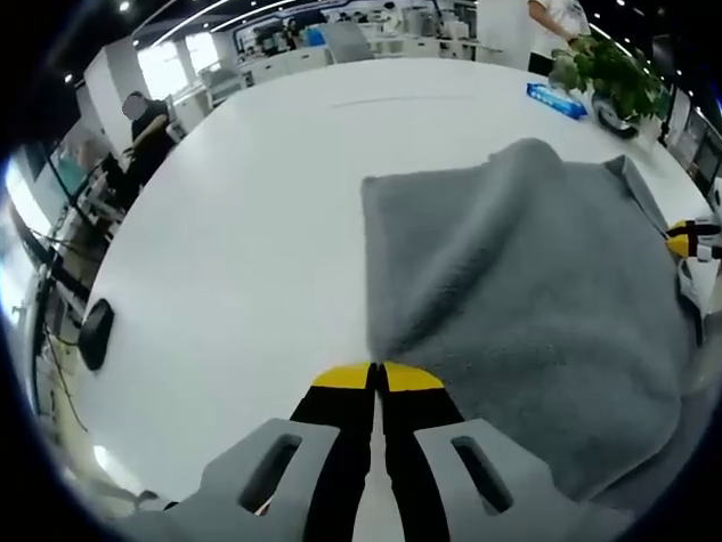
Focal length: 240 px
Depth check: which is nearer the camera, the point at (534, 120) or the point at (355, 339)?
The point at (355, 339)
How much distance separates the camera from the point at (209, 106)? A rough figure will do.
158 cm
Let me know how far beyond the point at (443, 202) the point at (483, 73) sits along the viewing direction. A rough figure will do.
34 cm
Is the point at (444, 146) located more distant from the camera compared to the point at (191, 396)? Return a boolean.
True
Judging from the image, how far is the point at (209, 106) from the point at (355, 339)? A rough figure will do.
262 cm
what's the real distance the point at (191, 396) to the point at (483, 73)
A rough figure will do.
97 cm
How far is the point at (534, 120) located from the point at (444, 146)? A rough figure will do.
26 cm
